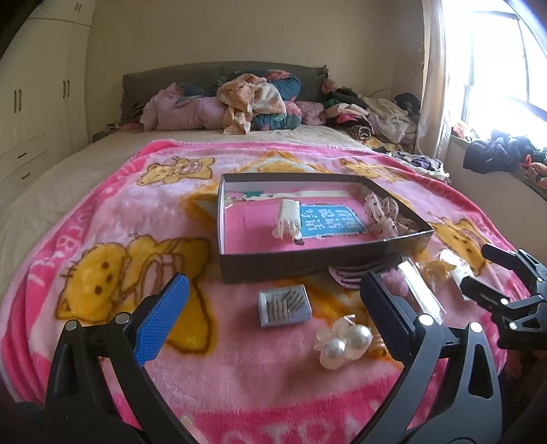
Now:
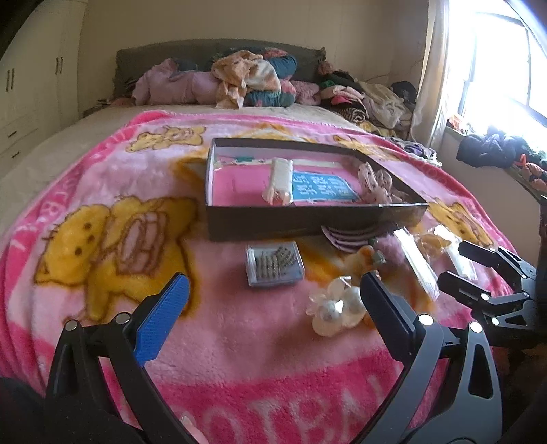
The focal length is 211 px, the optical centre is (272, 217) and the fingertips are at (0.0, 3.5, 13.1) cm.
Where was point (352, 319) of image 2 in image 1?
[356, 354]
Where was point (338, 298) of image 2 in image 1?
[343, 336]
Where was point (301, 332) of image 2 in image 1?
[309, 366]
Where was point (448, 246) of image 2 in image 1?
[453, 270]
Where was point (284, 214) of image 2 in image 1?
[293, 256]
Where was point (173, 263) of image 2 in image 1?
[191, 304]
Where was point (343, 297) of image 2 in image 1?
[346, 335]
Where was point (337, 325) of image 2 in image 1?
[342, 360]
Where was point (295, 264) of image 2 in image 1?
[303, 306]
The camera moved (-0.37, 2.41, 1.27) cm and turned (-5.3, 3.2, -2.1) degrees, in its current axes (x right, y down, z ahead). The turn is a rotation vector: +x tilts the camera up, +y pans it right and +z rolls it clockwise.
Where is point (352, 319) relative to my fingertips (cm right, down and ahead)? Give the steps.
In image 1: (356, 354)
Lens distortion: too large to triangulate
Depth ≈ 13.2 cm
Right of the camera ≈ 5.8 cm
Down from the camera ≈ 7.4 cm
Offset = (right, down, depth) - fingertips = (5.8, 7.4, 13.2) - (0.0, 3.5, 13.1) = (5.8, 3.9, 0.1) cm
Between the fingers? no
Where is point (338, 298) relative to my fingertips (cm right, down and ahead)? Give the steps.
In image 1: (343, 336)
Lens distortion: too large to triangulate
Depth ≈ 13.7 cm
Right of the camera ≈ 4.7 cm
Down from the camera ≈ 5.8 cm
Offset = (right, down, depth) - fingertips = (4.7, 5.8, 13.7) - (0.0, 3.5, 13.1) = (4.7, 2.3, 0.6) cm
Between the fingers? no
